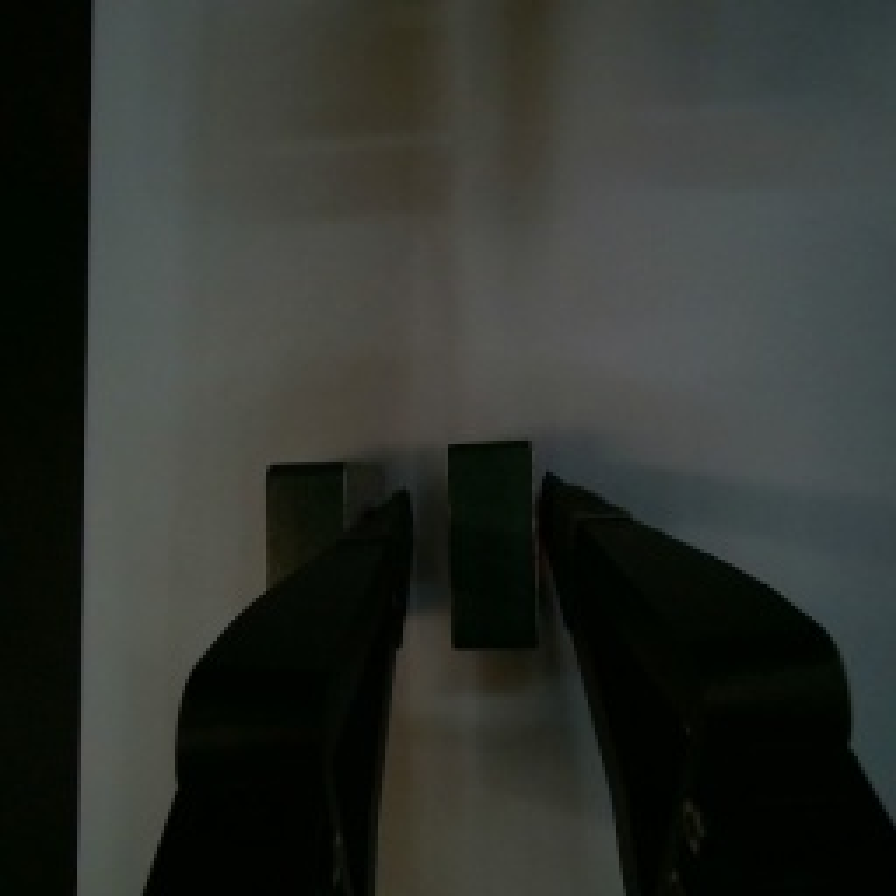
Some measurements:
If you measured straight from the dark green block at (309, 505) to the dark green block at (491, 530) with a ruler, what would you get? 4.4 cm
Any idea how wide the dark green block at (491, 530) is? 1.9 cm
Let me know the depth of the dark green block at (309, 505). 13.2 cm
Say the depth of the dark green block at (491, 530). 12.8 cm
